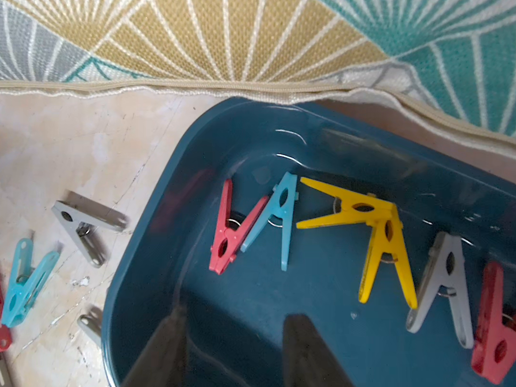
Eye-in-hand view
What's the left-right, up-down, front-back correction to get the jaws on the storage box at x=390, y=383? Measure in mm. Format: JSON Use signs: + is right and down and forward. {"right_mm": 90, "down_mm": 102, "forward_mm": 50}
